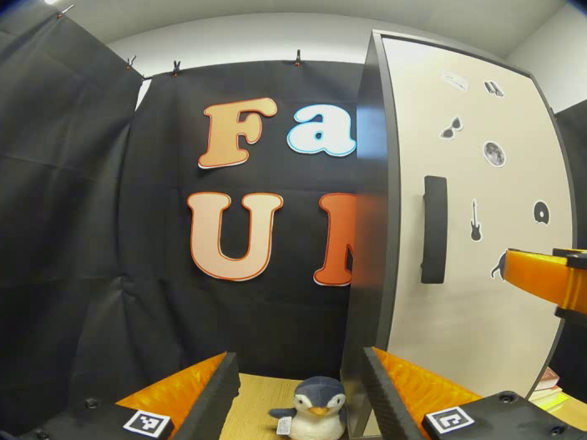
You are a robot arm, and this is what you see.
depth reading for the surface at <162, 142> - 91 centimeters
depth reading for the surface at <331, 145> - 86 centimeters
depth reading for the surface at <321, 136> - 87 centimeters
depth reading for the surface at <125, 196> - 86 centimeters
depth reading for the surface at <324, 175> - 86 centimeters
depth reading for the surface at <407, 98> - 30 centimeters
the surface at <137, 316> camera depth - 81 centimeters
